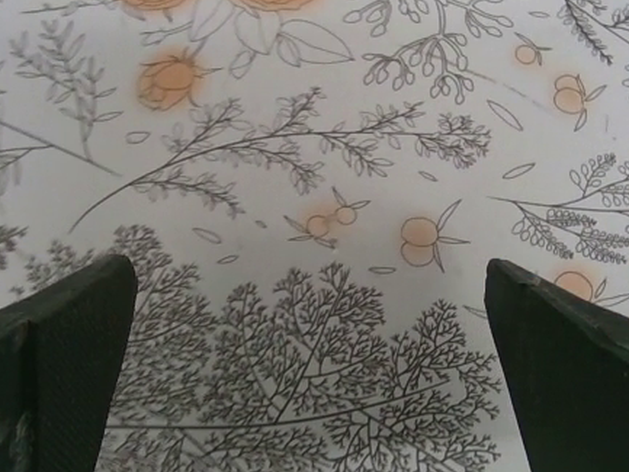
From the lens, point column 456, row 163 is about 18cm away.
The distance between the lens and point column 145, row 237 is 17cm.
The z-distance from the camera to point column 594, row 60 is 18cm.
